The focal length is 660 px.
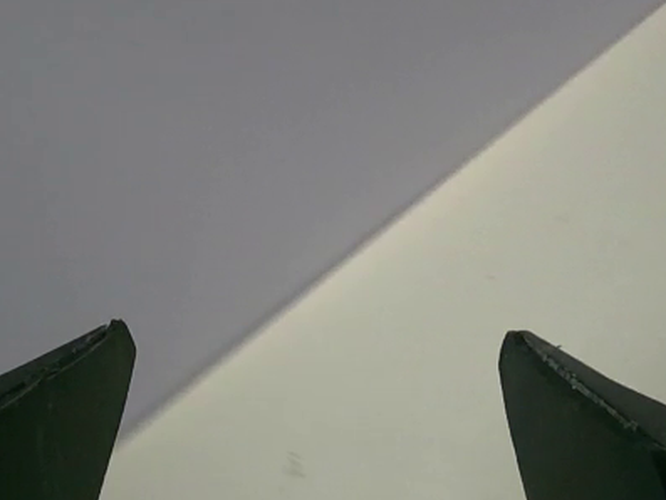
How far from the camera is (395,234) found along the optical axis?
2.283ft

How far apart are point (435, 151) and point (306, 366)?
25.8 cm

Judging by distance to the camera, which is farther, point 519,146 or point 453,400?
point 519,146

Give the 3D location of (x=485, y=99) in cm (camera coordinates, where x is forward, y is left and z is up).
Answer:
(67.7, -15.7, 15.5)

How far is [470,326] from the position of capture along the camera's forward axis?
0.576 meters

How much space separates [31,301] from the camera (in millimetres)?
593

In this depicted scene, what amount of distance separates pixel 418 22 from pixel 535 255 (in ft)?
0.778

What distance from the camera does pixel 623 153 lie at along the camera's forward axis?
0.608 m

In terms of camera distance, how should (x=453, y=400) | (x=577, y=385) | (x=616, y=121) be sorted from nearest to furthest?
1. (x=577, y=385)
2. (x=453, y=400)
3. (x=616, y=121)

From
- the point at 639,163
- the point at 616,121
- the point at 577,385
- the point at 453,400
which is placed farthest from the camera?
the point at 616,121

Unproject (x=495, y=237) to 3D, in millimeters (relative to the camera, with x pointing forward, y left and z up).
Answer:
(624, -155, 12)

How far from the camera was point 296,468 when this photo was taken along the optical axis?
0.576 metres

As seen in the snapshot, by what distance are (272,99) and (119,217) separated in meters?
0.171

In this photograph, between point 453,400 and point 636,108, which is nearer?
point 453,400

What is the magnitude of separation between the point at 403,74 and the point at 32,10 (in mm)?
320

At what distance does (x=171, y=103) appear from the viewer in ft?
1.803

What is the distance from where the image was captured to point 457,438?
0.516 metres

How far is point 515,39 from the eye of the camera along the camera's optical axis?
2.137 ft

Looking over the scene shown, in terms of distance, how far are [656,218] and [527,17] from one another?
0.783 feet

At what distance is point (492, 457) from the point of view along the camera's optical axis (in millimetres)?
492

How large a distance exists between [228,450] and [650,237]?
425mm

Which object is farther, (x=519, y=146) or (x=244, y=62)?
(x=519, y=146)

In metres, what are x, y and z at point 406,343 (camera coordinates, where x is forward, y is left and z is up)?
(0.599, -0.068, -0.085)
